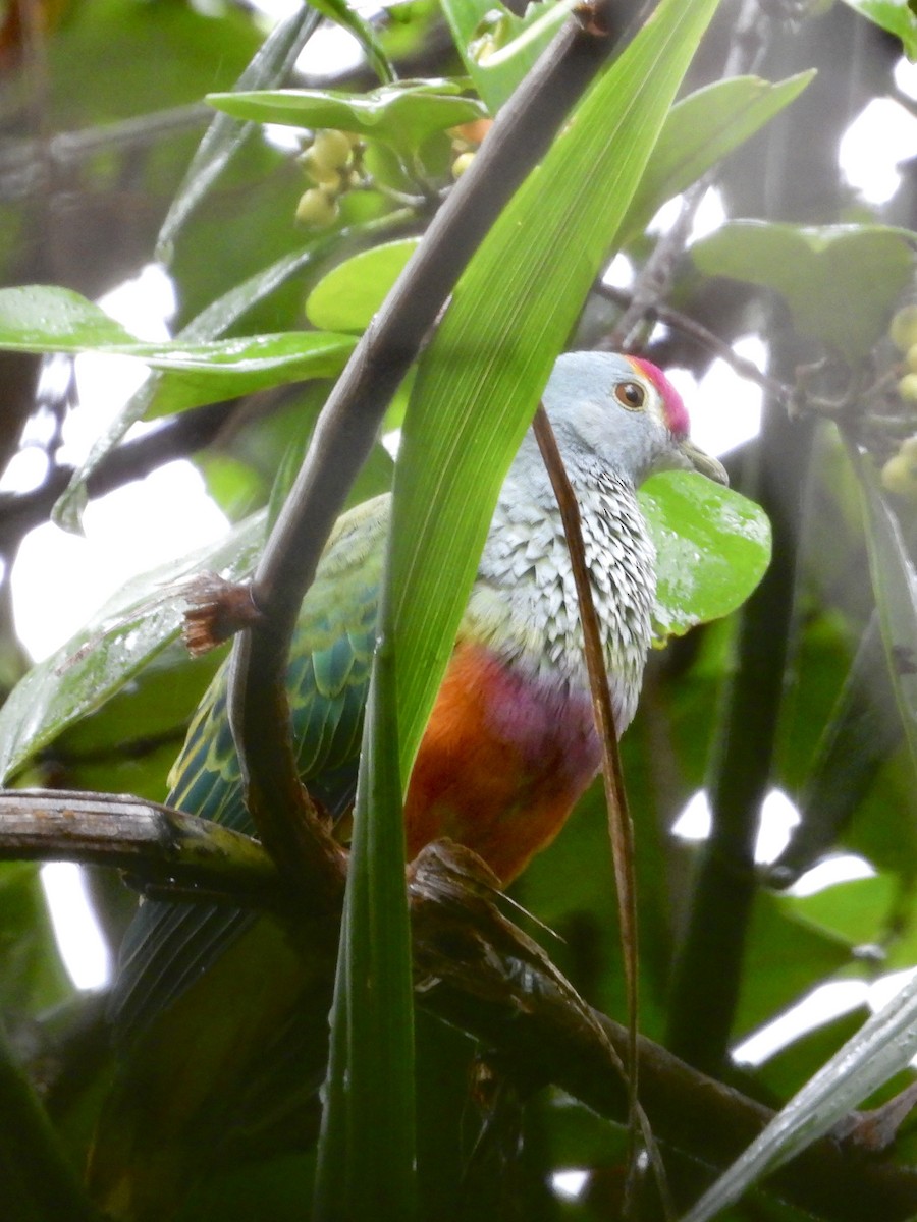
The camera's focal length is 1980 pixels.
Looking at the thin brown twig near [606, 758] and point [449, 1049], the one further back is point [449, 1049].
Comparing point [552, 261] with point [138, 994], the nearer to the camera is point [552, 261].
Along the camera's viewing axis, point [519, 744] is 54.7 cm out.
